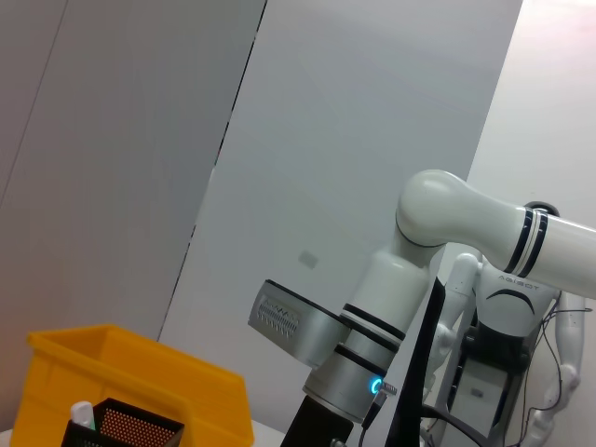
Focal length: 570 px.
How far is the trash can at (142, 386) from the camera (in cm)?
56.7
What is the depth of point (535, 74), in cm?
242.6
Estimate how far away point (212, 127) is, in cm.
90.7
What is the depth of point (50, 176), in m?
0.607
